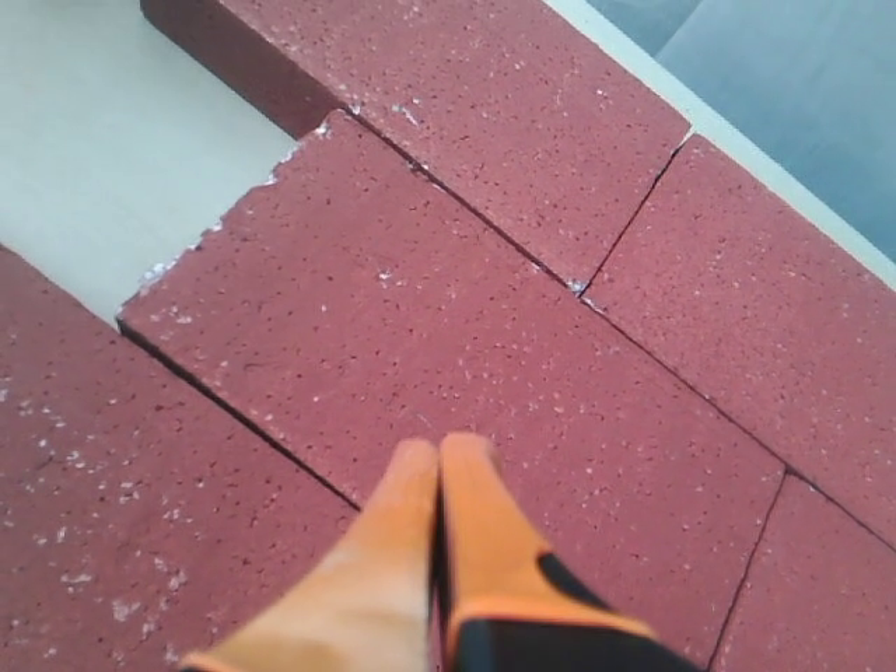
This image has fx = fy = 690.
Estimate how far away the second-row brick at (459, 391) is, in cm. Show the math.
Physical size ≈ 23.1 cm
Opposite edges: (224, 215), (731, 594)
Apparent size = √((731 − 224)² + (594 − 215)²) = 633 px
Distance = focal length × physical size / apparent size = 690 × 23.1 / 633 = 25.2 cm
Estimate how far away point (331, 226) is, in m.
0.258
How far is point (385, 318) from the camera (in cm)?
25.3
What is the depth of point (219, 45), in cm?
29.8
